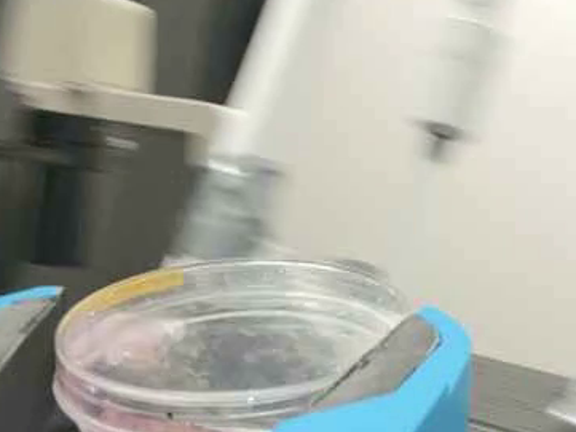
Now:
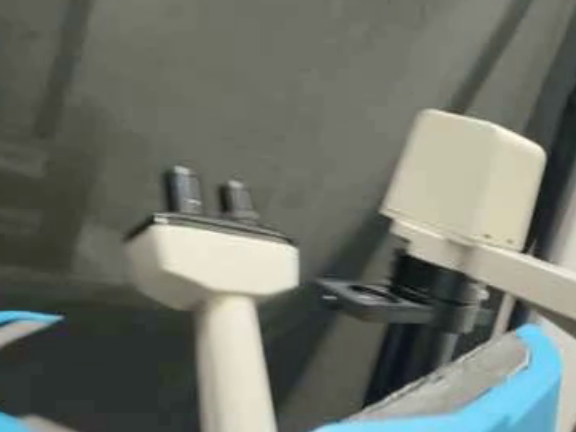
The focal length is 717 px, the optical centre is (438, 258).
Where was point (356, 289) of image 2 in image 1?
out of view
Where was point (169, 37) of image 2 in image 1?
out of view
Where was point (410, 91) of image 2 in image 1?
out of view
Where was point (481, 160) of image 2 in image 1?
[77, 17]
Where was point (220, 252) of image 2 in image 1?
out of view
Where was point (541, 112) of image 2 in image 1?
[214, 12]
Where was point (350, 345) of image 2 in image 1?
hidden
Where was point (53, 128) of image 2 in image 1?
out of view
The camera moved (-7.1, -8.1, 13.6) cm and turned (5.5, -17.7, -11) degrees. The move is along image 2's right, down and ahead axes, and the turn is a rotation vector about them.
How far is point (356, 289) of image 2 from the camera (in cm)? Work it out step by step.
Match in image 1: out of view, so can't triangulate
Depth ~ 39.1 cm
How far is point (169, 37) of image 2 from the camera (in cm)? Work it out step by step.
Match in image 1: out of view, so can't triangulate
Depth ~ 65.2 cm
